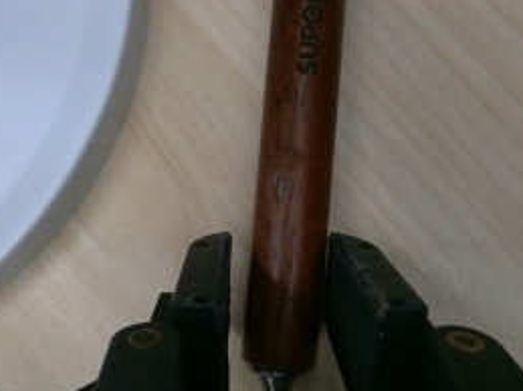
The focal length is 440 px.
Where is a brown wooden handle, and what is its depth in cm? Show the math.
Location: (303, 69)
Opposite edges: (259, 178), (330, 184)
Size in pixels = √((330 − 259)² + (184 − 178)²) = 71 px
Actual size ≈ 1.4 cm
Depth = focal length × actual size ÷ size in pixels = 440 × 1.4 ÷ 71 = 8.7 cm
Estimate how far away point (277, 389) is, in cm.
9.0
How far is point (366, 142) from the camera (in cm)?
11.8
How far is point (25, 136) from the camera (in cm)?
11.4
